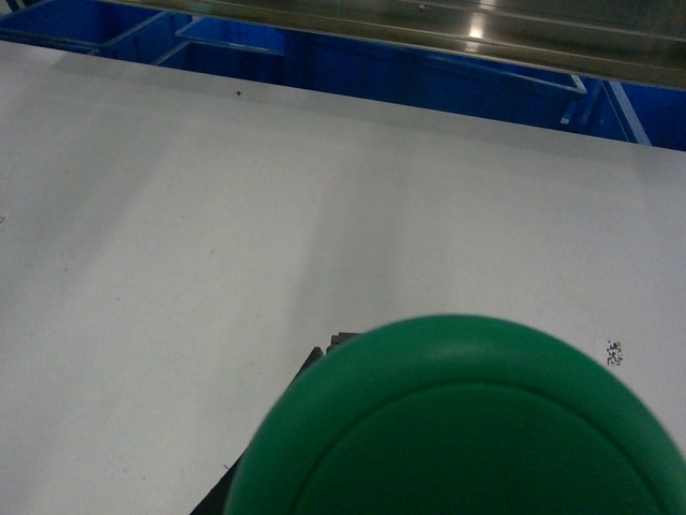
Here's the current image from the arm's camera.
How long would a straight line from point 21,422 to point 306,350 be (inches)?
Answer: distance from point 21,422 to point 306,350 is roughly 6.4 in
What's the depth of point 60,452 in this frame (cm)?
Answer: The estimated depth of point 60,452 from the camera is 22.9 cm.
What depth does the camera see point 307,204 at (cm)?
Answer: The distance between the lens and point 307,204 is 34.4 cm.
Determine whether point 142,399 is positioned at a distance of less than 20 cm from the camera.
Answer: no
